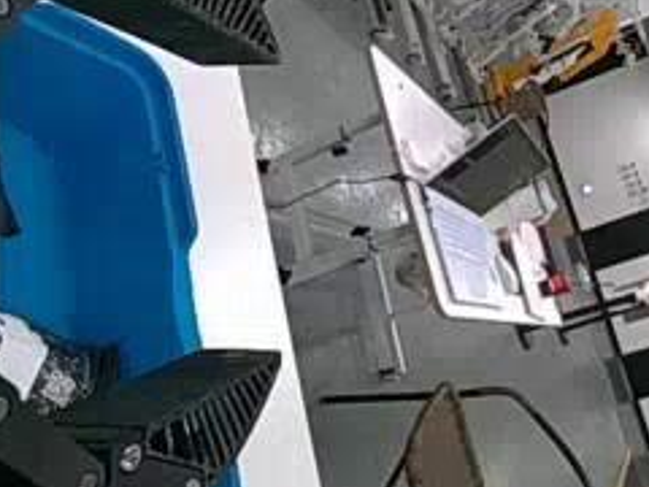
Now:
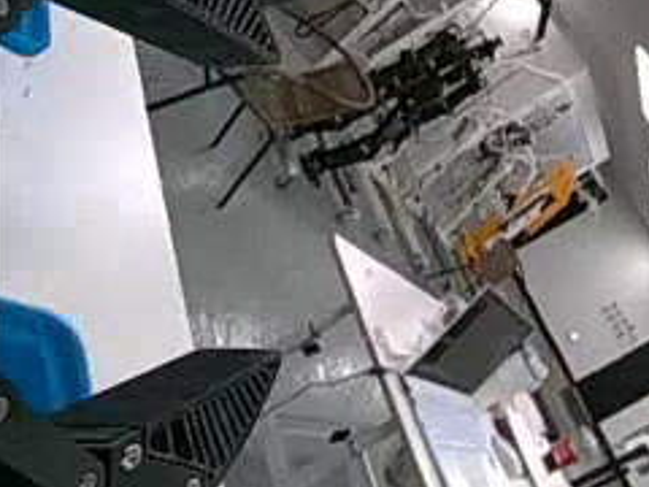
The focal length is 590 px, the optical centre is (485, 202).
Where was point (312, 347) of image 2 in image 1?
[341, 149]
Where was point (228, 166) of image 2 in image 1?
out of view
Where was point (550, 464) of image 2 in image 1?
[544, 289]
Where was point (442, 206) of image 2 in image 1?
[476, 40]
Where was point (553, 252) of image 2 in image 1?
[581, 104]
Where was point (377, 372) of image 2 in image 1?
[400, 178]
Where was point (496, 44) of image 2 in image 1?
out of view
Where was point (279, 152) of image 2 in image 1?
out of view
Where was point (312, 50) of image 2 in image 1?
out of view
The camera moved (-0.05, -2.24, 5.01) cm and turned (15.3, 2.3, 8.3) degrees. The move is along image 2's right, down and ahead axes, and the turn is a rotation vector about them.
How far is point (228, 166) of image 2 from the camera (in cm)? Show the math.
Match in image 1: out of view, so can't triangulate
Depth ≈ 267.7 cm
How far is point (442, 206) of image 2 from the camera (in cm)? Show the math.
Match in image 1: (476, 40)
Lens distortion: small
Without the rotation = (476, 40) rotated by (-15.3, -2.3, -8.3) degrees = (442, 205)
Shift in y = 205 - 206 = -1 px, too small to triangulate
Depth ≈ 579.0 cm
